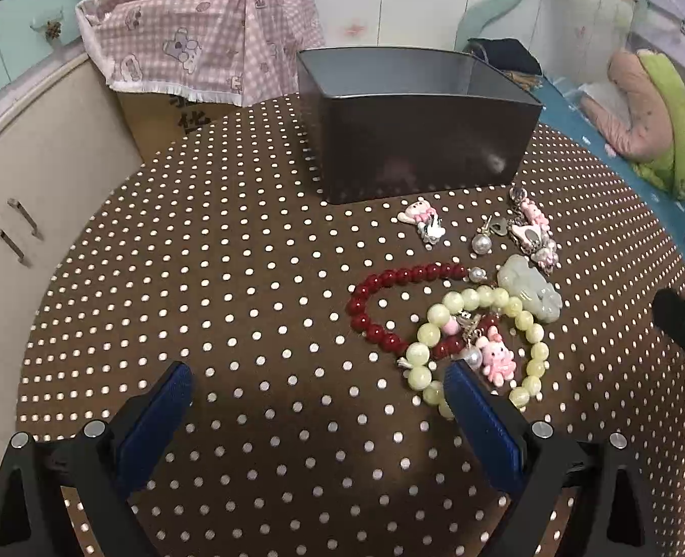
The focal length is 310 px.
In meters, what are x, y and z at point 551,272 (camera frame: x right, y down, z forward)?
(0.127, -0.003, 0.159)

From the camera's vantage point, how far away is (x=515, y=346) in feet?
0.441

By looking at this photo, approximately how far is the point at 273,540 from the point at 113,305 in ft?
0.470

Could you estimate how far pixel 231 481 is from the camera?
100mm

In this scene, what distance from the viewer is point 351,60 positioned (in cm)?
18.6

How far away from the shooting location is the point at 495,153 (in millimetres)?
171

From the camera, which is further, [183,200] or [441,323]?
[183,200]

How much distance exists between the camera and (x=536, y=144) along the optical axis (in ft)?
0.793

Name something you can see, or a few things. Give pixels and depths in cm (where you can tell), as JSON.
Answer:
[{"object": "pink bunny charm", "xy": [497, 360], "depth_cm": 12.4}, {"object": "dark open box", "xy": [416, 140], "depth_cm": 15.3}, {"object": "jade pendant", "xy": [530, 289], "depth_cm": 14.4}, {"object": "pale green bead bracelet", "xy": [472, 299]}, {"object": "round dotted table", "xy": [229, 292], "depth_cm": 14.8}, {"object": "red bead bracelet", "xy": [378, 287]}]

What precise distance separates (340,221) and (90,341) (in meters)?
0.158

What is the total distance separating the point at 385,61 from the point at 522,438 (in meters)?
0.238

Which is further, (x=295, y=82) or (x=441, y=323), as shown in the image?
(x=295, y=82)

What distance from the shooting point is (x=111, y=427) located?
0.061 meters

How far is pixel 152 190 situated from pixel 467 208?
0.711 feet

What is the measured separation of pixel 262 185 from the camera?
0.190m

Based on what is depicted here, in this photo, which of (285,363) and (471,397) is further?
(285,363)

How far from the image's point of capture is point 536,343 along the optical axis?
0.425 ft

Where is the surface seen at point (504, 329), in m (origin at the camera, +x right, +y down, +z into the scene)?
(0.081, 0.025, 0.140)
